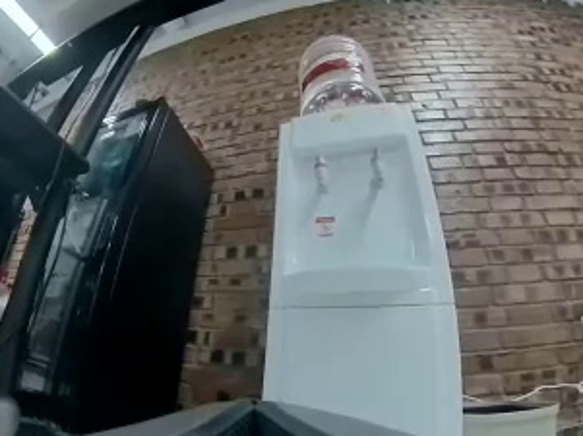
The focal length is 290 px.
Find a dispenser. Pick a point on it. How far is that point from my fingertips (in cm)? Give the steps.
Where the fingertips would meet: at (236, 398), depth ≈ 10.7 cm
Dispenser: at (365, 295), depth ≈ 43.0 cm
Ahead = object depth - fingertip depth = 43.0 - 10.7 = 32.3 cm
Right of the fingertips ≈ 17.6 cm
Down from the fingertips ≈ 0.1 cm
Straight-line distance = sqrt(ahead^2 + right^2 + down^2) = sqrt(32.3^2 + 17.6^2 + 0.1^2) = 36.8 cm
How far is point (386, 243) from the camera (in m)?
0.48
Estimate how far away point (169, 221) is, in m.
0.86
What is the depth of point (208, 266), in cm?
102.3
